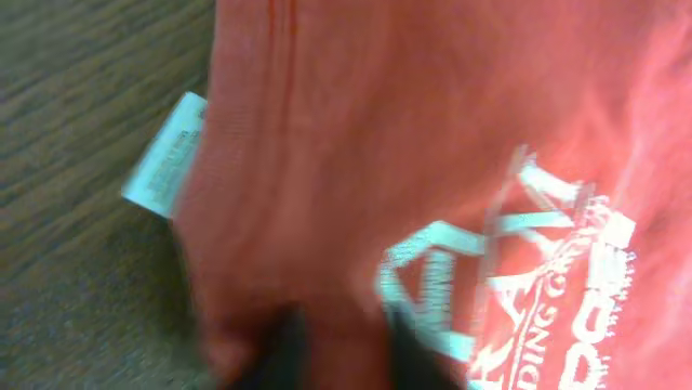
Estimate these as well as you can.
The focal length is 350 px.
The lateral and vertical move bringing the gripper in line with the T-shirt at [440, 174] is 1.2 in to the right and 1.1 in up.
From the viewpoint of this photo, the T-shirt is 4.4 in away.
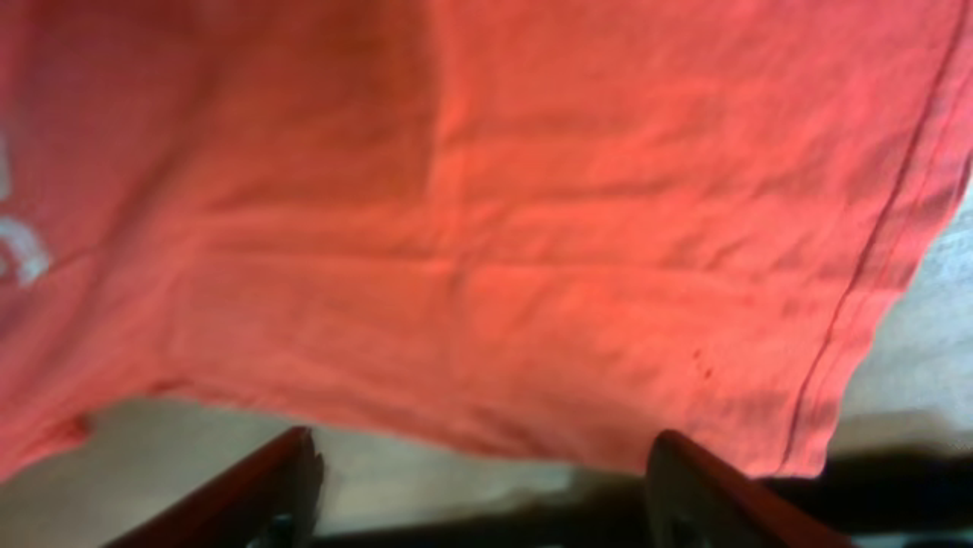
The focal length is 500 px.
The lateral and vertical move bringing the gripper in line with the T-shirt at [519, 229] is 0.5 in to the right and 0.3 in up.
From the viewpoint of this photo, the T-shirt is 7.3 in away.
